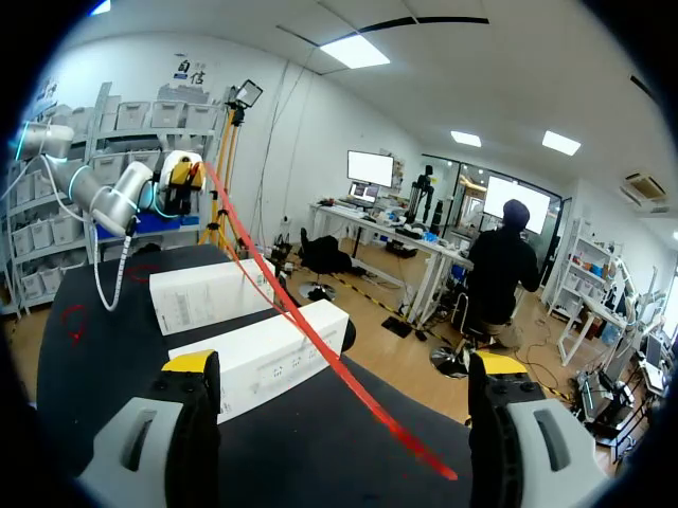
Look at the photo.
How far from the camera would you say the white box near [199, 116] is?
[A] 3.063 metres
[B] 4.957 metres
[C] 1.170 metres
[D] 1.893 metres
C
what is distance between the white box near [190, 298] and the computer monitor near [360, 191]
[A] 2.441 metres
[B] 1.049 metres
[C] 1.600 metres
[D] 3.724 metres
A
